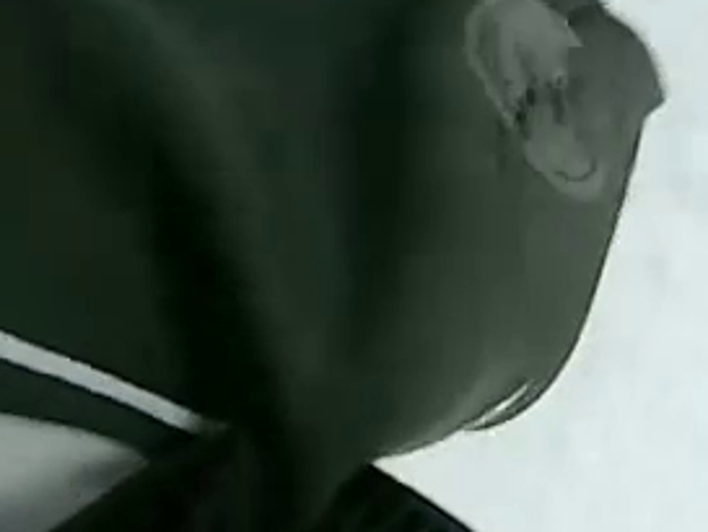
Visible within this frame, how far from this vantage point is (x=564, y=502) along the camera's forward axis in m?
0.252

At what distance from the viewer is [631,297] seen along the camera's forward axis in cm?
24.4

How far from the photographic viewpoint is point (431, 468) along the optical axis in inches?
9.89

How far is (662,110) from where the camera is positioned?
237 mm

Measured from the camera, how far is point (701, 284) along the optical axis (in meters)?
0.243

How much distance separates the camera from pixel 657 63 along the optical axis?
236 millimetres
